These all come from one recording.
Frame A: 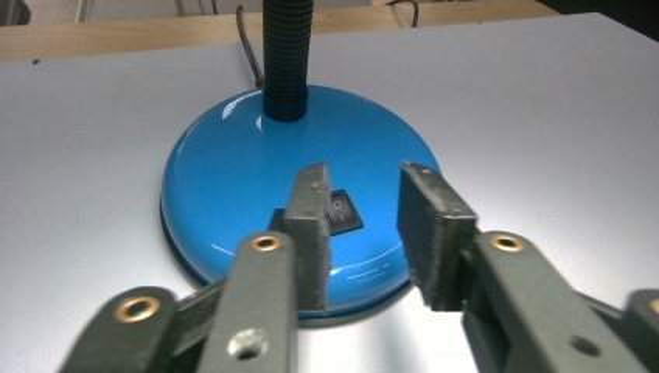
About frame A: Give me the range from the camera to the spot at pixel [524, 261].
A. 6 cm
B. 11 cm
A

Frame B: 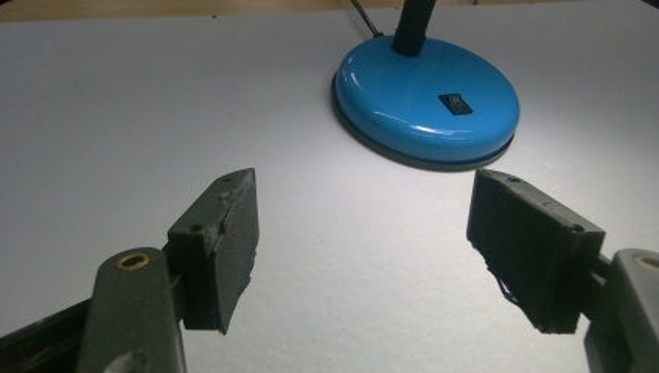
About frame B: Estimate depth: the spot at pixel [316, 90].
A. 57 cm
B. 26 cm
B

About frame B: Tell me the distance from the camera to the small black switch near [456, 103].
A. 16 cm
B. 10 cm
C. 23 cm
C

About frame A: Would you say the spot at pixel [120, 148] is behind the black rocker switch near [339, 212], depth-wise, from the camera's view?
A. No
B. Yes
B

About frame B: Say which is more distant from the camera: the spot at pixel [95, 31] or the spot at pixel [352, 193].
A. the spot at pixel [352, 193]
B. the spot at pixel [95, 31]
B

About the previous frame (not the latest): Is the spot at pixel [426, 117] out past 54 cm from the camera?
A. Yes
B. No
B

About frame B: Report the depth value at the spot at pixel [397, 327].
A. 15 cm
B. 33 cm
A

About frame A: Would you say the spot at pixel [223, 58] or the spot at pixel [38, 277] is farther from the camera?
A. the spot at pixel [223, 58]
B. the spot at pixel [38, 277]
A

